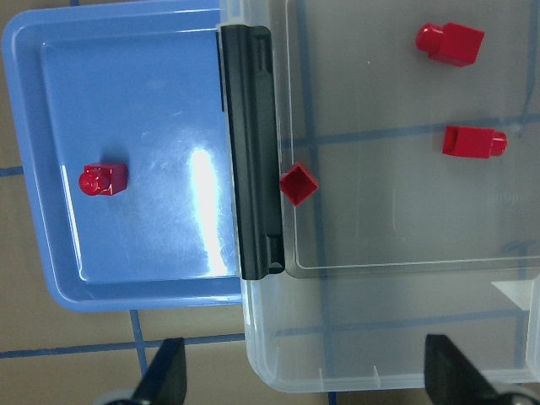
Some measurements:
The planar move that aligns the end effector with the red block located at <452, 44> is 6.3 in to the right and 7.4 in up.
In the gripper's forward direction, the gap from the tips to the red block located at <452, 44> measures 9.6 in.
